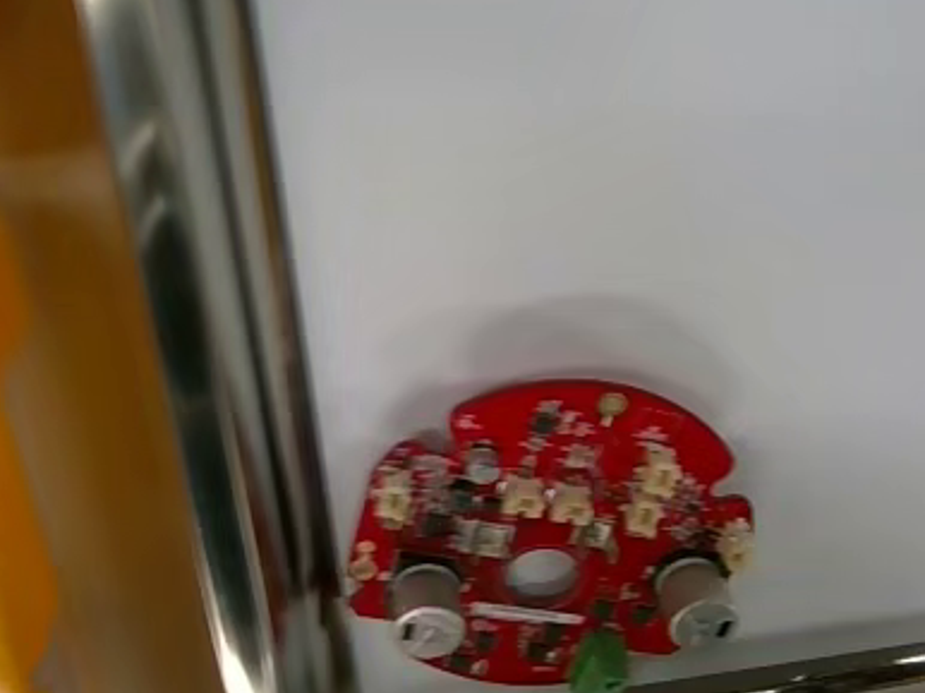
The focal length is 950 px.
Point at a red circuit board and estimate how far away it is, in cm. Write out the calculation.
Position in the image: (621, 490)
Opposite edges: (355, 532), (751, 532)
Apparent span = 751 - 355 = 396 px
Actual span ~ 9.1 cm
Depth = focal length * actual span / apparent span = 950 * 9.1 / 396 = 21.8 cm
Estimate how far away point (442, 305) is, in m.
0.202
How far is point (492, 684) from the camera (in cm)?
24.0
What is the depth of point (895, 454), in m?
0.230
